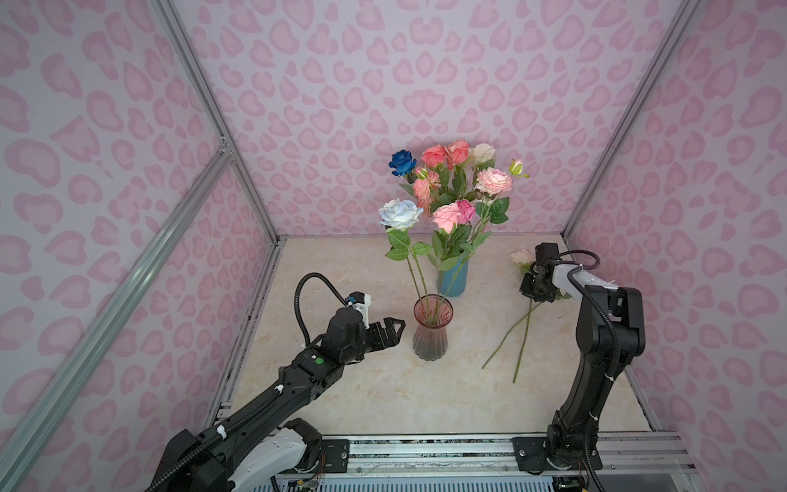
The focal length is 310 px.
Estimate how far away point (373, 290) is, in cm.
107.0
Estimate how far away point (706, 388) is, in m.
0.710
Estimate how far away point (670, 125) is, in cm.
78.8
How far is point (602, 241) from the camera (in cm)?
106.9
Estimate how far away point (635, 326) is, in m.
0.547
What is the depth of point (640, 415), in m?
0.813
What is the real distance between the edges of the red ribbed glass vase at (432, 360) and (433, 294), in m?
0.205
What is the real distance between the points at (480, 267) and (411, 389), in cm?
51.2
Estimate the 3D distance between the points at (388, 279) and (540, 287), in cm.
49.9
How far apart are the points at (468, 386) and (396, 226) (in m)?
0.516
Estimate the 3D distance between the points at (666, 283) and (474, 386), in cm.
57.4
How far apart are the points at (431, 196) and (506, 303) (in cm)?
47.7
